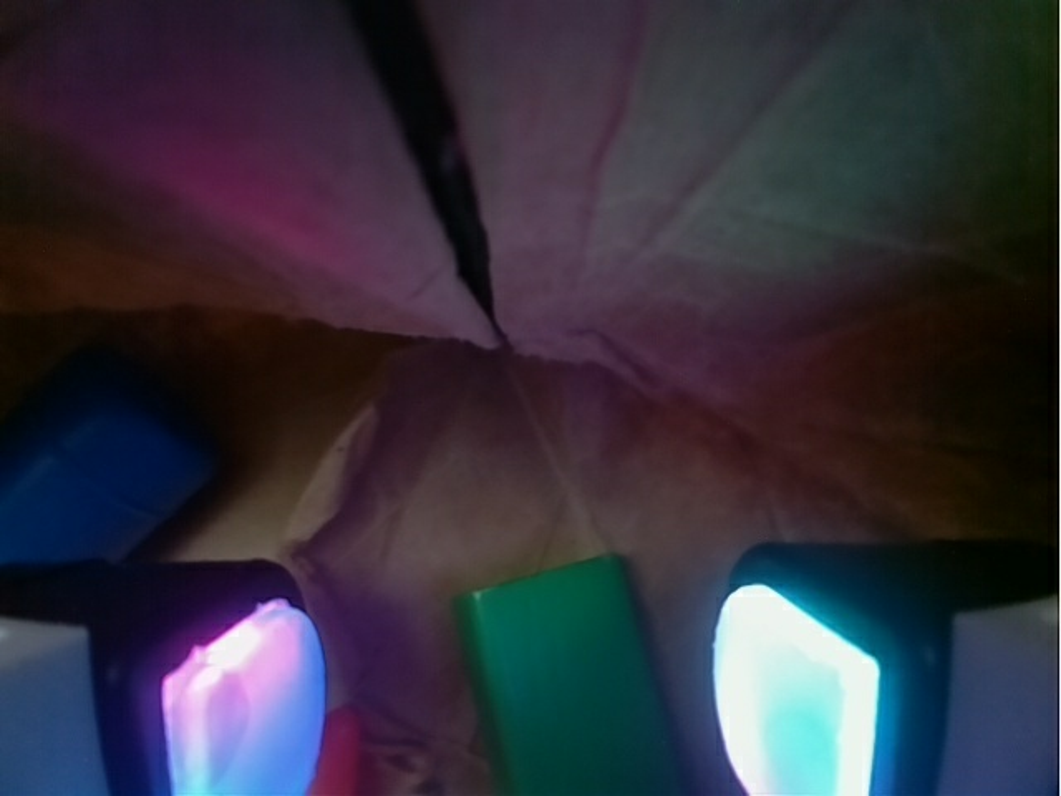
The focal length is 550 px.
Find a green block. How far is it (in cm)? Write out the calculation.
Pixel: (572, 713)
Edges: (480, 713), (650, 672)
Size in the image = √((650 − 480)² + (713 − 672)²) = 175 px
Physical size ≈ 3.0 cm
Distance = focal length × physical size ÷ size in the image = 550 × 3.0 ÷ 175 = 9.4 cm
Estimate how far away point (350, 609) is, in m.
0.100
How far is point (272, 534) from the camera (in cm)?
10.6
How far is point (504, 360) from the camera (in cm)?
11.5
